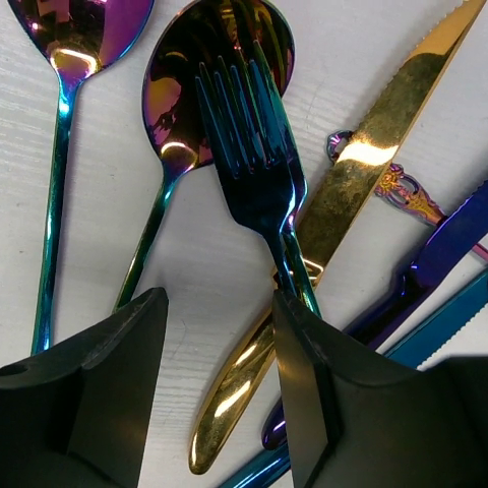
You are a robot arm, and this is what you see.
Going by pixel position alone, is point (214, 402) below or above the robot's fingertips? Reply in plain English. In the shot, point (214, 402) is below the robot's fingertips.
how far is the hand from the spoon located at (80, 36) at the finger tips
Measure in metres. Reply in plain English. roughly 0.094m
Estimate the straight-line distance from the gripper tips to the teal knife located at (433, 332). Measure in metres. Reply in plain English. That's about 0.105m.
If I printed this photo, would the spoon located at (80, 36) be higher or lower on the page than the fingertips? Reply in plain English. The spoon located at (80, 36) is higher in the photo.
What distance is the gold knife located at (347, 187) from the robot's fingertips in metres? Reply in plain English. About 0.061m straight-line.
